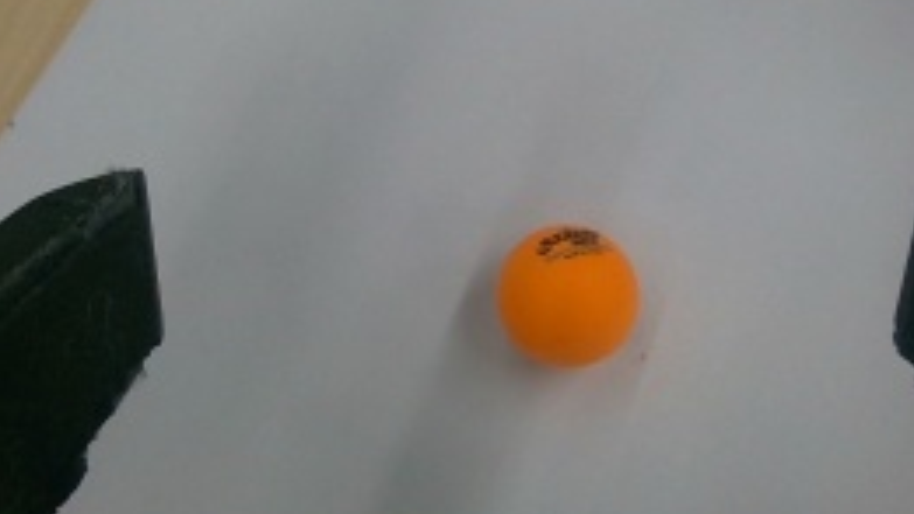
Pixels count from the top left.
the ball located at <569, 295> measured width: 4.0 centimeters
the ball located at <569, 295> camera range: 20.7 centimeters
